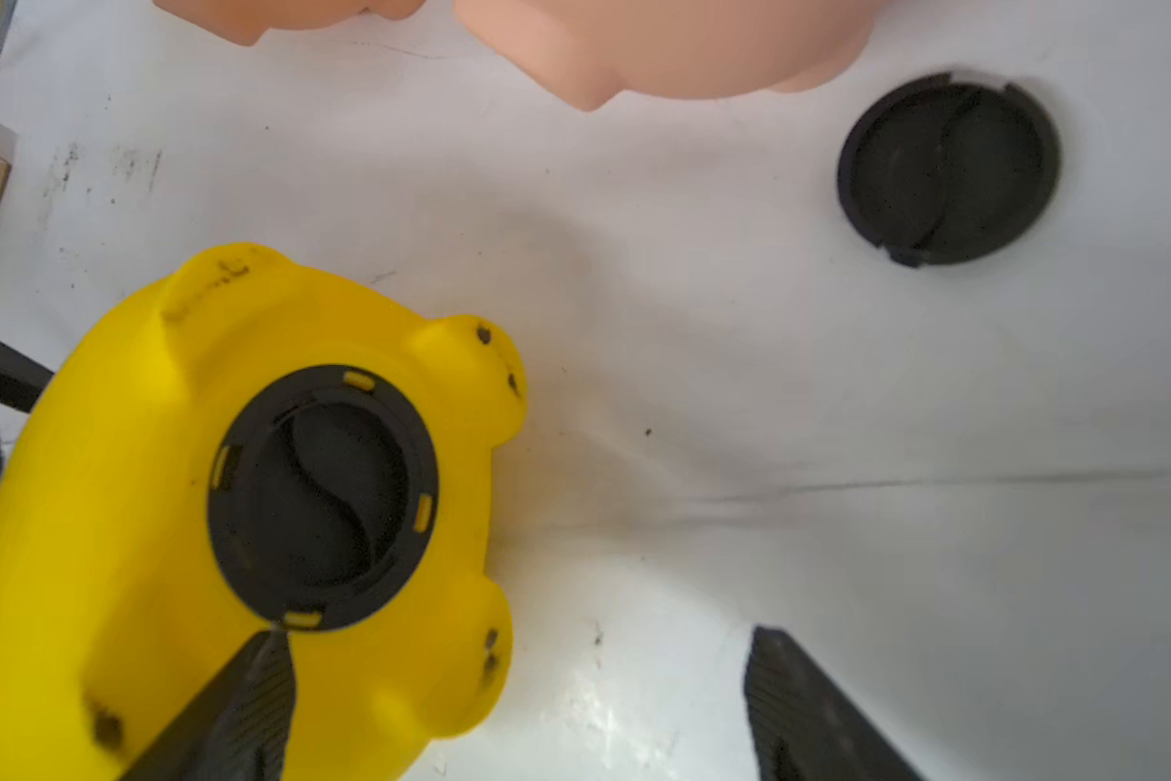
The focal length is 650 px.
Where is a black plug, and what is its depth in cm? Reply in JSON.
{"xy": [326, 491], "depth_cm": 12.5}
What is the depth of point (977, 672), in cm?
11.5
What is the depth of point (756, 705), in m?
0.10
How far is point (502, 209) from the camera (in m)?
0.19
